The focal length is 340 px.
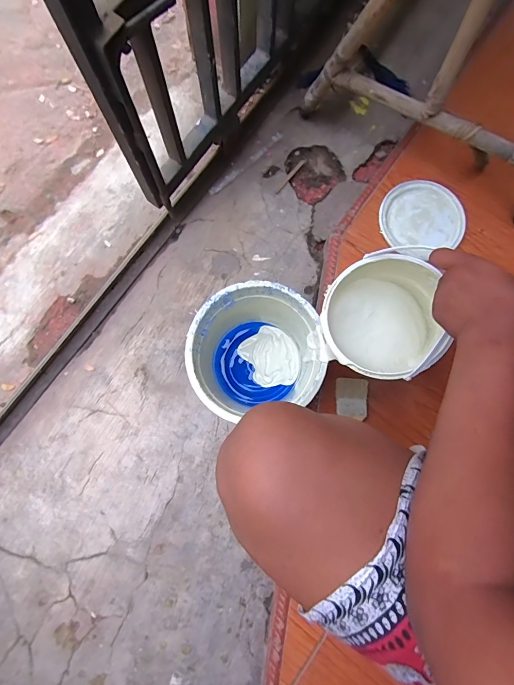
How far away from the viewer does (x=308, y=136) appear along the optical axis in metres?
0.867

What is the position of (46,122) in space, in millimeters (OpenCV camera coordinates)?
(-527, -549, 875)

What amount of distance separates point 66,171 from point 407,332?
2.797 feet

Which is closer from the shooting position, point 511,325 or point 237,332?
point 511,325

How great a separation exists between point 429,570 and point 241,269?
669mm

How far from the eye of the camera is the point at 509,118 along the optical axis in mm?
987

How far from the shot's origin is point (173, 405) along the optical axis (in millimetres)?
724

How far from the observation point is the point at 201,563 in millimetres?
678

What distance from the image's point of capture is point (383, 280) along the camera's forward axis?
0.611 m

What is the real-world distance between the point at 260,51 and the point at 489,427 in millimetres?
837

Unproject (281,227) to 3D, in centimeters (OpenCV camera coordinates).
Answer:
(5.7, -26.7, 81.1)

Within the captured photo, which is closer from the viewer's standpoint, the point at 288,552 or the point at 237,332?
the point at 288,552

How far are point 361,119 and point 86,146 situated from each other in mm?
684

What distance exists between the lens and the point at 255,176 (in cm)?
83.6

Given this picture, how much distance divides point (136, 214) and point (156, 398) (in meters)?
0.430

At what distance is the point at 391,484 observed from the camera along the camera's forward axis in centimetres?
27.7

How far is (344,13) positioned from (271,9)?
0.400 meters

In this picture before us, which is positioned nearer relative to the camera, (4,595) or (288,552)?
(288,552)

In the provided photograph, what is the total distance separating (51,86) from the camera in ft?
2.891

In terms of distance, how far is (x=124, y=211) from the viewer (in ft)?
2.648

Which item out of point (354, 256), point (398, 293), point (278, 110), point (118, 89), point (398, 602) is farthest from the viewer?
point (278, 110)

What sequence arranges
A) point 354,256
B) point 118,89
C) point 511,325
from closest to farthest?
point 511,325, point 118,89, point 354,256

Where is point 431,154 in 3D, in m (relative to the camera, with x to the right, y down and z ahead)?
(0.402, -0.431, 0.804)
